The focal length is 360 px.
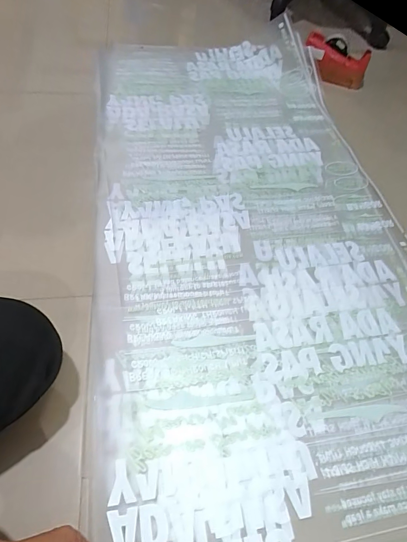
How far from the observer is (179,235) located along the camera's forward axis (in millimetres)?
687

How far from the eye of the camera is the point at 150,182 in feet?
2.48

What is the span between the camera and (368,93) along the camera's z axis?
104.9cm

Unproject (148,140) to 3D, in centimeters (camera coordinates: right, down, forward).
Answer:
(-12.7, -30.0, 82.3)

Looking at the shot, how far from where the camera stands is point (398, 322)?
0.62 metres

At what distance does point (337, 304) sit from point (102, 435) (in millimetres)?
429

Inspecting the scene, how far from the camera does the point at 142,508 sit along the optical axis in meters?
0.43

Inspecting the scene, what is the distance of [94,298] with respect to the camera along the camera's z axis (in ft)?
1.96

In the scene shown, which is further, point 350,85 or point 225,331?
point 350,85

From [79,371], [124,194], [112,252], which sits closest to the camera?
[79,371]

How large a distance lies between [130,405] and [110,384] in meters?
0.04

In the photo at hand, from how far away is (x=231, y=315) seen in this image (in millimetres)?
599

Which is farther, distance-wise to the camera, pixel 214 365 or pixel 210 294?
pixel 210 294

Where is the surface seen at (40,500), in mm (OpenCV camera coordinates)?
(-201, 282, 440)

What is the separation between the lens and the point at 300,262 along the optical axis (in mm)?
675

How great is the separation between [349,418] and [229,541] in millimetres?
231

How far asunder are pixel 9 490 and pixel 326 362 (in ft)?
1.53

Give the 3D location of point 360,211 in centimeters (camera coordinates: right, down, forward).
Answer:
(33.4, -12.6, 76.1)

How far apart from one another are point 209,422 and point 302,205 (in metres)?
0.48

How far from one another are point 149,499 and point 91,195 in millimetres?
561

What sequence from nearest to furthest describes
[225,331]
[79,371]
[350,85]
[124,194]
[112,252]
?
[79,371] → [225,331] → [112,252] → [124,194] → [350,85]

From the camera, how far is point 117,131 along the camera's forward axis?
84.4 cm

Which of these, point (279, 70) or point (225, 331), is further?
point (279, 70)
